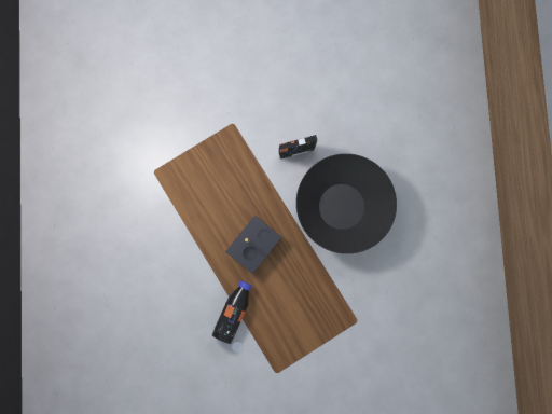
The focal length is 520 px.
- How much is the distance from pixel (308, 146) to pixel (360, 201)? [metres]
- about 0.186 m
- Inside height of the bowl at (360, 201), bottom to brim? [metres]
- about 0.078 m
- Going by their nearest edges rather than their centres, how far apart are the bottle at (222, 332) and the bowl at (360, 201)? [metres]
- about 0.178 m
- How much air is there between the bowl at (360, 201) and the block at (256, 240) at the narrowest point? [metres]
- about 0.061 m
